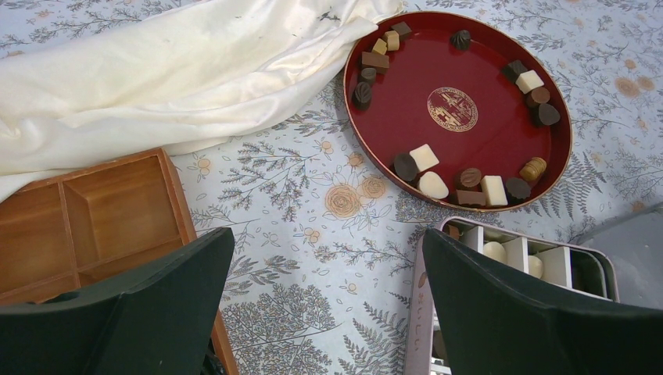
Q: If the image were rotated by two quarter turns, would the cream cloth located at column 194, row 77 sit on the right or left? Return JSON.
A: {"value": "right"}
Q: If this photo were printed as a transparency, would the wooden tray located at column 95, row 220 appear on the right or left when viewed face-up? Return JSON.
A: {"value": "left"}
